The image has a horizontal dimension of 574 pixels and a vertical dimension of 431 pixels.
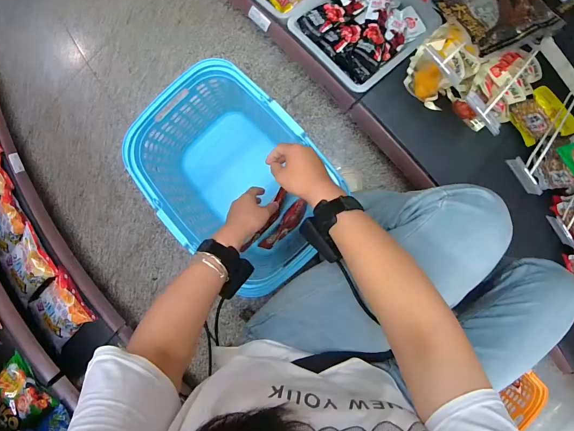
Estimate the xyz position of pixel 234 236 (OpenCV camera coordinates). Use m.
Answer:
(-0.079, 0.032, 0.498)

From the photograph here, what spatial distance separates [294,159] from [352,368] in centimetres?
30.1

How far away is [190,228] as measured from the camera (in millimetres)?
674

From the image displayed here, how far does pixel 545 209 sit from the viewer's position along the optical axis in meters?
0.71

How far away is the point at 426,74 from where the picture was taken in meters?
0.57

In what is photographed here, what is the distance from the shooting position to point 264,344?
44.5 centimetres

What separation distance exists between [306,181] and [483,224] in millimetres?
246

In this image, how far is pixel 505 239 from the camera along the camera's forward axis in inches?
15.42

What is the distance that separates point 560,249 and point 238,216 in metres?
0.84

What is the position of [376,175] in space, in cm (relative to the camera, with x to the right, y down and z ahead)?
(24.8, -11.0, 89.3)

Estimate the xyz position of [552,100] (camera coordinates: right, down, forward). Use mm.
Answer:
(542, -221, 490)

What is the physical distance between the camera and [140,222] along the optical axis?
0.91 meters

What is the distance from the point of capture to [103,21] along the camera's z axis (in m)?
0.91

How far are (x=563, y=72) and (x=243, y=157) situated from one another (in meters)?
0.85

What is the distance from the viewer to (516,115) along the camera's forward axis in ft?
2.06

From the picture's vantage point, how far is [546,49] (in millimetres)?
458

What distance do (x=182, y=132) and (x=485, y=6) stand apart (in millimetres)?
708

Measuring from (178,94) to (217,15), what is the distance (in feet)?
1.41
